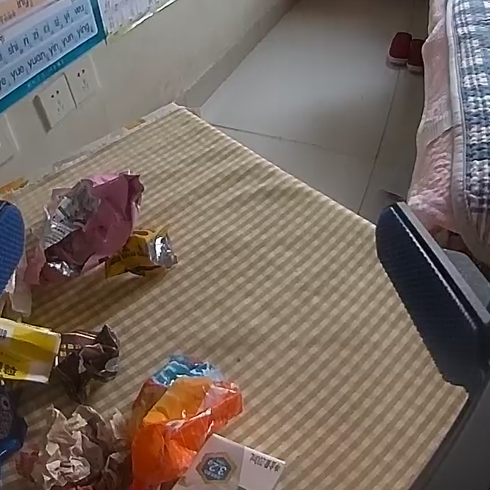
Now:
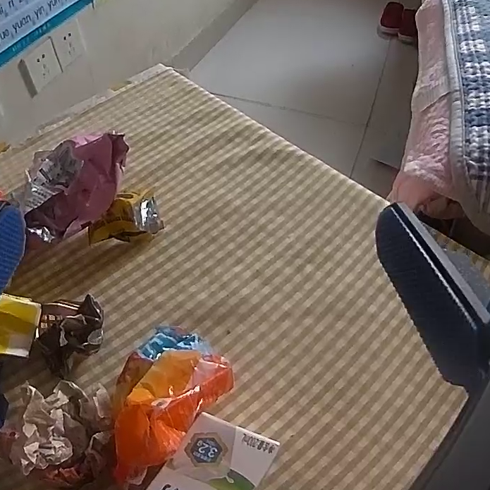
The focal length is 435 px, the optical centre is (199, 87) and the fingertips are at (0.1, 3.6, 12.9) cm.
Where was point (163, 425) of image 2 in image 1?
[176, 444]
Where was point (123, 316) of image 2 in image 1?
[138, 345]
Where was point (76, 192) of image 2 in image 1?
[93, 228]
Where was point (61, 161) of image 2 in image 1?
[79, 199]
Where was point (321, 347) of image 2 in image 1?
[326, 373]
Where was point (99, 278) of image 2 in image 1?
[115, 309]
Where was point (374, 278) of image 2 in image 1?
[377, 309]
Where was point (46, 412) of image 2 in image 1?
[68, 432]
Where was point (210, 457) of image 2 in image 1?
[220, 475]
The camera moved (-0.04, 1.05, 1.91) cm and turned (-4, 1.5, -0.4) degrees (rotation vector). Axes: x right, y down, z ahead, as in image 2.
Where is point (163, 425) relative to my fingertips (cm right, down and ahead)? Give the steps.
Match in image 1: (176, 444)
Lens distortion: too large to triangulate
Depth ≈ 16.3 cm
Right of the camera ≈ -1.8 cm
Down from the camera ≈ 16.4 cm
From the fingertips = (right, down, depth) - fingertips = (-1.8, 16.4, 16.3) - (0.1, 3.6, 12.9) = (-1.9, 12.8, 3.4) cm
Is that point where the fingertips would close? no
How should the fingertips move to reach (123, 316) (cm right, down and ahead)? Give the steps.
Match in image 1: (138, 345)
Lens distortion: too large to triangulate
Depth ≈ 29.3 cm
Right of the camera ≈ -5.8 cm
Down from the camera ≈ 17.3 cm
From the fingertips = (right, down, depth) - fingertips = (-5.8, 17.3, 29.3) - (0.1, 3.6, 12.9) = (-5.9, 13.7, 16.4) cm
Is that point where the fingertips would close? no
